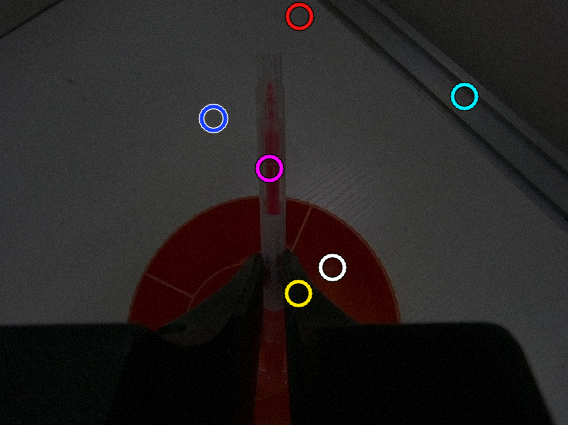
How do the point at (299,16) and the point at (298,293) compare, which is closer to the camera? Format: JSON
{"value": "point at (298,293)"}

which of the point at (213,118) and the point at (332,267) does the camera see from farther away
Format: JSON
{"value": "point at (213,118)"}

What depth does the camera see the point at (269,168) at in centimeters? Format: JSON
{"value_cm": 12.6}

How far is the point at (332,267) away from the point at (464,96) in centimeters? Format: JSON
{"value_cm": 23.9}

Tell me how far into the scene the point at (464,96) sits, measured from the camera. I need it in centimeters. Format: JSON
{"value_cm": 33.4}

